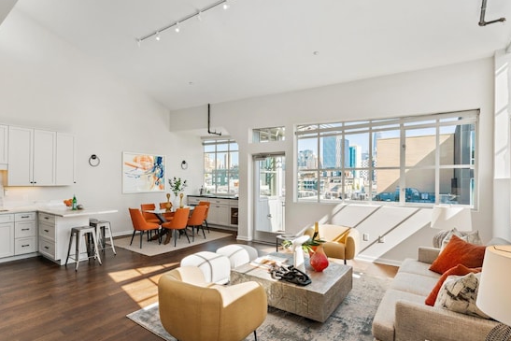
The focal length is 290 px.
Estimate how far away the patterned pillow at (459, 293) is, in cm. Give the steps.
Edges: (446, 278), (490, 318)
Real size: about 38.5 cm
Apparent size = sqrt((490 - 446)^2 + (318 - 278)^2) = 59 px
Depth = focal length * real size / apparent size = 290 * 38.5 / 59 = 189.2 cm
